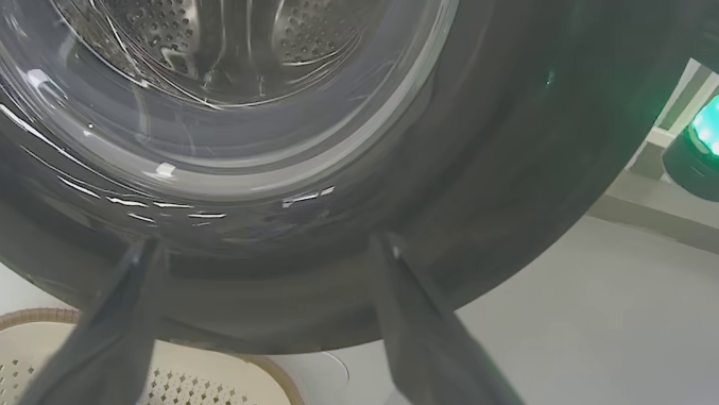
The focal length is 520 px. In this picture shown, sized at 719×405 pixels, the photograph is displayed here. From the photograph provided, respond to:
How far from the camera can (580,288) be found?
1.137 m

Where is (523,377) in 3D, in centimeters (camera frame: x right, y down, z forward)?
(24.8, 26.9, 83.6)

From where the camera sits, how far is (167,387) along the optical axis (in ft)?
1.601

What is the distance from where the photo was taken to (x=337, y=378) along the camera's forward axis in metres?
0.558

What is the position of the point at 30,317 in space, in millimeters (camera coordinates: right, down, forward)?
(-284, 101, 416)

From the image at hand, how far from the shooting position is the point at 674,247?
153.5 centimetres

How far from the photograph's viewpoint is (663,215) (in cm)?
155.3

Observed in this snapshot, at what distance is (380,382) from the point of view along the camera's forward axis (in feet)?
1.872

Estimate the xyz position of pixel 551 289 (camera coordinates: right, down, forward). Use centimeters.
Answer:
(37.8, 17.4, 109.3)

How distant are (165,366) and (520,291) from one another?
0.747 meters

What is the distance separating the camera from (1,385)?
42.3 centimetres

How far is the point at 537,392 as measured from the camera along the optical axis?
2.692 ft

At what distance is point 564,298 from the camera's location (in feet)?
3.556
